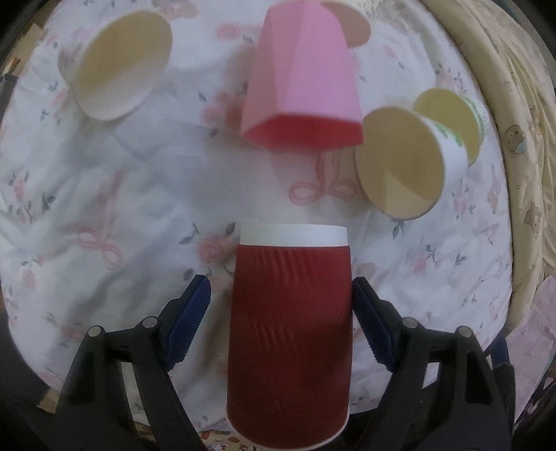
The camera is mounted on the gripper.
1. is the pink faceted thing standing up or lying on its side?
it's lying on its side.
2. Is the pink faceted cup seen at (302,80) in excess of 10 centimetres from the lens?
Nope
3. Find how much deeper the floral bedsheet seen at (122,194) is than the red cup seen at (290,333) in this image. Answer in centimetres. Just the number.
2.5
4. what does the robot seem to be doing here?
picking up or placing cups on a bed
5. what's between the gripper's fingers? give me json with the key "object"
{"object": "red ribbed cup"}
